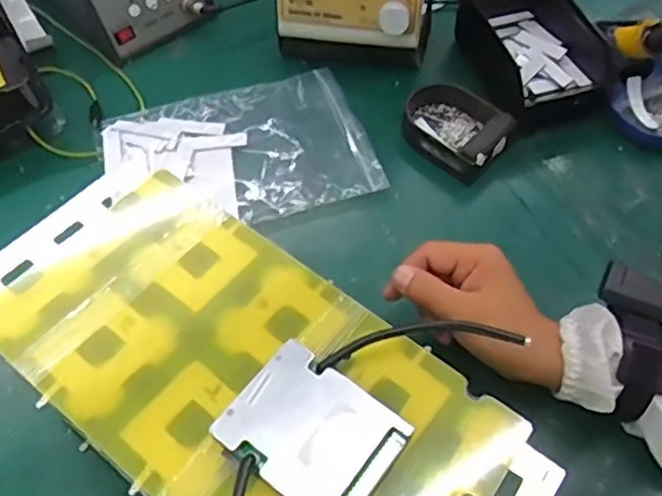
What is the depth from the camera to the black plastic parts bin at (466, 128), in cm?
65.0
